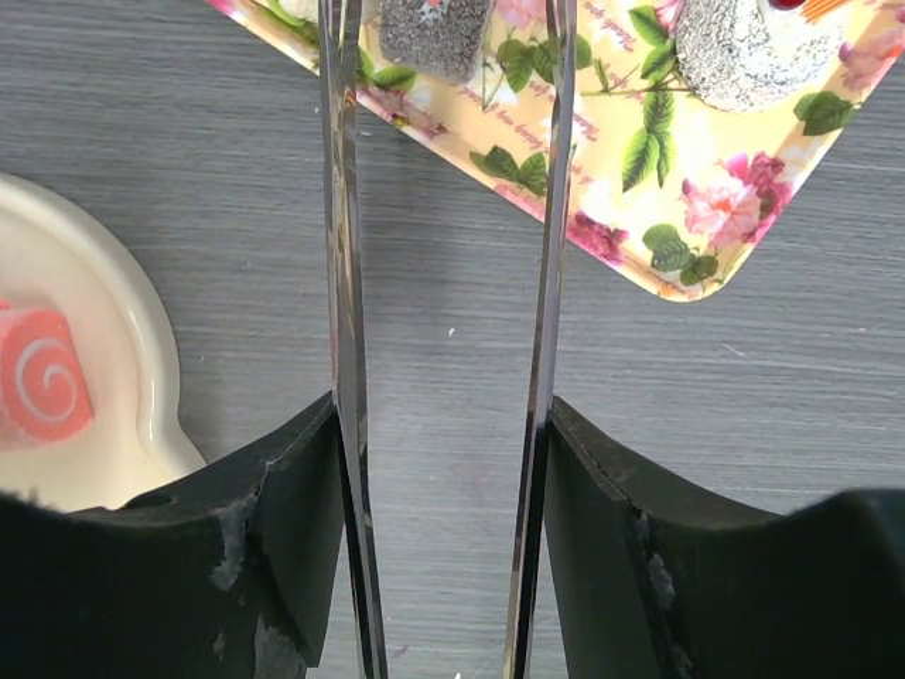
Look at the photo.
Suppose the pink pastry stays put and the gripper edges right from the camera's view. Does the gap between them shrink?
[a] yes
[b] no
b

To lose sight of the pink pastry as quickly as possible by panning, which way should the camera go, left or right?
[a] left
[b] right
b

